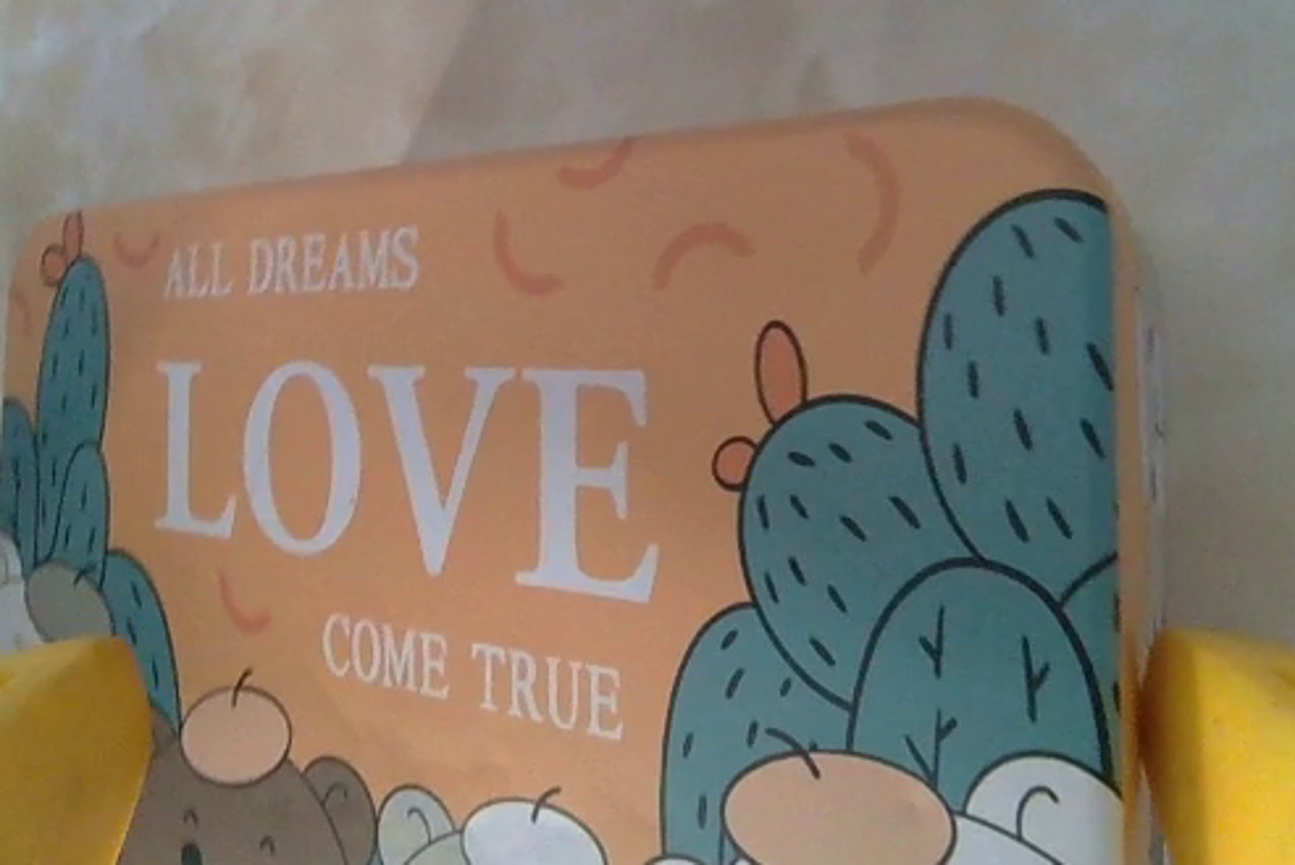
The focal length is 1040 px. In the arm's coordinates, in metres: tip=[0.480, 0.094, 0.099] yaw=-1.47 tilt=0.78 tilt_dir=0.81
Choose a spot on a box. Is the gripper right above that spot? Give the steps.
Box: at (639, 524)
Where the gripper would land: (700, 662)
Gap right in the picture ~ -0.008 m
Gap up in the picture ~ 0.014 m
Picture right, in the arm's axes = (cos(yaw), sin(yaw)) = (cos(-1.47), sin(-1.47)) = (0.101, -0.995)
Picture up, in the arm's axes = (-sin(yaw), cos(yaw)) = (0.995, 0.101)
Move = gap right * picture right + gap up * picture up = -0.008 * (0.101, -0.995) + 0.014 * (0.995, 0.101) = (0.013, 0.009) m
Goal = tip + move = (0.480, 0.094) + (0.013, 0.009) = (0.493, 0.103) m
Length of the move = sqrt(0.013**2 + 0.009**2) = 0.016 m
Lined up (within 0.02 m)? 0.016 < 0.02, so yes
